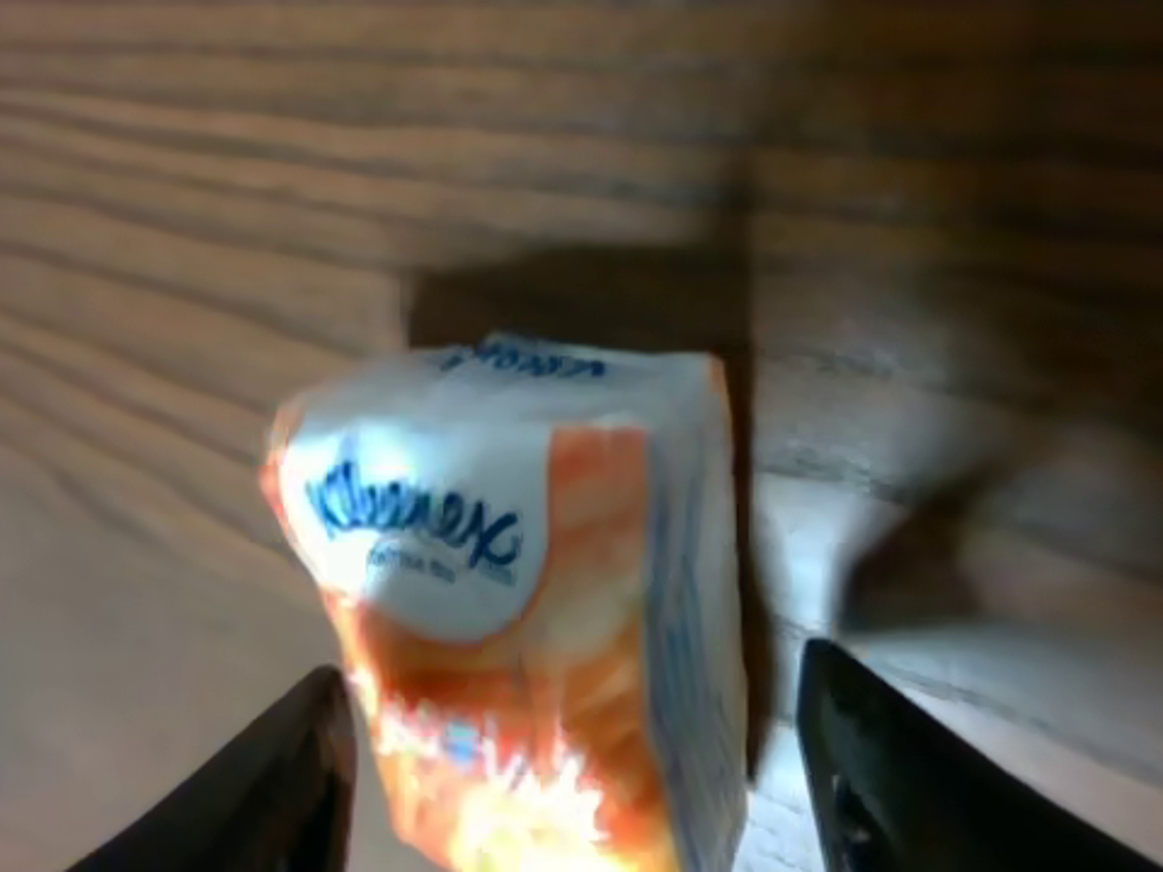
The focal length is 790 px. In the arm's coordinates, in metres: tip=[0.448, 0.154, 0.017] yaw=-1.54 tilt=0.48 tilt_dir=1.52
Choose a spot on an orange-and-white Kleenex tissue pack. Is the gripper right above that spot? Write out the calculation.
Orange-and-white Kleenex tissue pack: pixel (514, 609)
Going straight down, the gripper lands at: (550, 721)
Gap right in the picture ~ 0.000 m
Gap up in the picture ~ 0.021 m
Picture right, in the arm's axes = (cos(yaw), sin(yaw)) = (cos(-1.54), sin(-1.54)) = (0.031, -1.000)
Picture up, in the arm's axes = (-sin(yaw), cos(yaw)) = (1.000, 0.031)
Move = gap right * picture right + gap up * picture up = 0.000 * (0.031, -1.000) + 0.021 * (1.000, 0.031) = (0.021, 0.001) m
Target = tip + move = (0.448, 0.154) + (0.021, 0.001) = (0.469, 0.155) m
Distance to move = sqrt(0.021**2 + 0.001**2) = 0.021 m
Lined up (within 0.02 m)? 0.021 >= 0.02, so no
